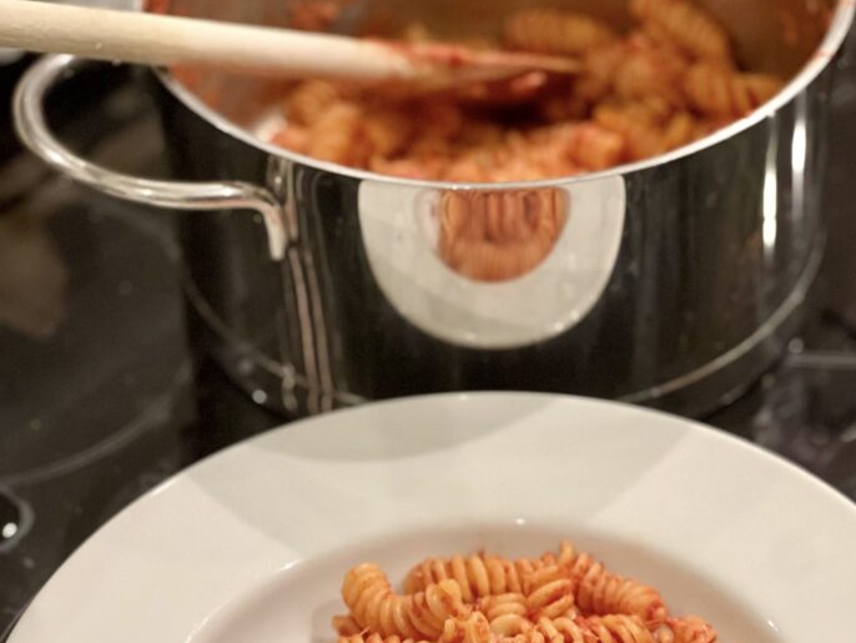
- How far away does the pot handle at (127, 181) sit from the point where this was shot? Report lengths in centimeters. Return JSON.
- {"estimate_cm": 69.9}
